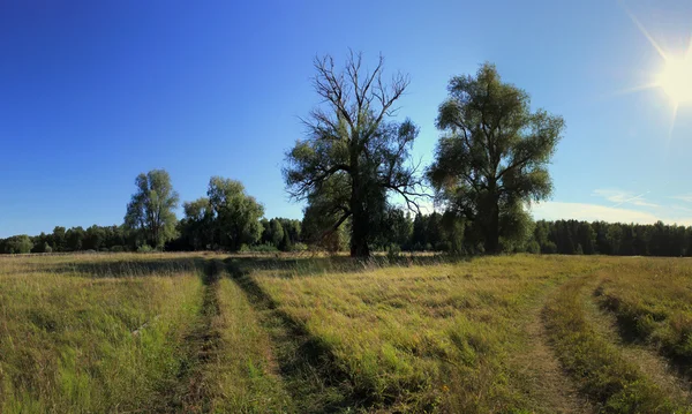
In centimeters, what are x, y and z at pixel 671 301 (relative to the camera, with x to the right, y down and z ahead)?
(889, 258, 913)

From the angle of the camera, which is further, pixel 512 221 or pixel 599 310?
pixel 512 221

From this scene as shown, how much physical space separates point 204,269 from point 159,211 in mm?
57280

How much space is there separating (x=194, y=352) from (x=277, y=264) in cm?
1791

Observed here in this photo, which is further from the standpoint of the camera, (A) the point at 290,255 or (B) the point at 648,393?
(A) the point at 290,255

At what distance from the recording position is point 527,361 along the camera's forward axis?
5.82 meters

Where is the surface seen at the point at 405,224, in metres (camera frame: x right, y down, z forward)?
(5.20, 1.52, 29.31)

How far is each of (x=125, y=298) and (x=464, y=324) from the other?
950 centimetres

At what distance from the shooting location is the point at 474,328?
22.9 feet

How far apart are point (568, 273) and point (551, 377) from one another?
15346 mm

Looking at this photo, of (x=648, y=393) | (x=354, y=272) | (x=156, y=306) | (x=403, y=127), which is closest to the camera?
(x=648, y=393)

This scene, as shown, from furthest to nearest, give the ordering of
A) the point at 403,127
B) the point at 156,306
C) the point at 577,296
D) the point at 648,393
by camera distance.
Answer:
1. the point at 403,127
2. the point at 577,296
3. the point at 156,306
4. the point at 648,393

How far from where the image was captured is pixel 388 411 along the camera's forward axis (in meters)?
4.11

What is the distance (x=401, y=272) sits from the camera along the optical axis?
16.2m

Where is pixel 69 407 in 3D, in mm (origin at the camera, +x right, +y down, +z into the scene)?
(-3293, 2392, 3990)

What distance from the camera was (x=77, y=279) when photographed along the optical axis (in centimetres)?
1415

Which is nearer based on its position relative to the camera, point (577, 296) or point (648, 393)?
point (648, 393)

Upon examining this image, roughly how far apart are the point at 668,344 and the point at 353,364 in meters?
6.12

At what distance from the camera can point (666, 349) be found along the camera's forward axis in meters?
6.26

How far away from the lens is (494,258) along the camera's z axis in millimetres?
25031

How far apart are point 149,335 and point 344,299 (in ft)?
17.2

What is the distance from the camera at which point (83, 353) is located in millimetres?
5750

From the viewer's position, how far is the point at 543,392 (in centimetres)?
471
